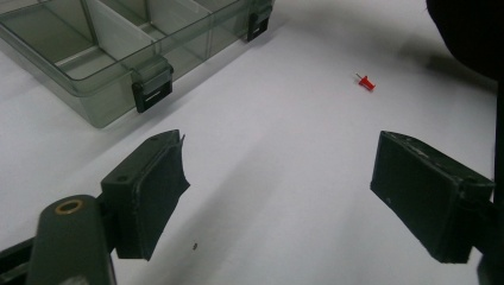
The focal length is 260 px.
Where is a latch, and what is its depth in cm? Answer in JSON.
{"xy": [152, 78], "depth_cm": 14.8}
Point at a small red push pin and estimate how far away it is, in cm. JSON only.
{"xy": [364, 82], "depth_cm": 23.1}
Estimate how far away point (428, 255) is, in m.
0.157
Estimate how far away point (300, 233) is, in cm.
14.6
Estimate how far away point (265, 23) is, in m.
0.230
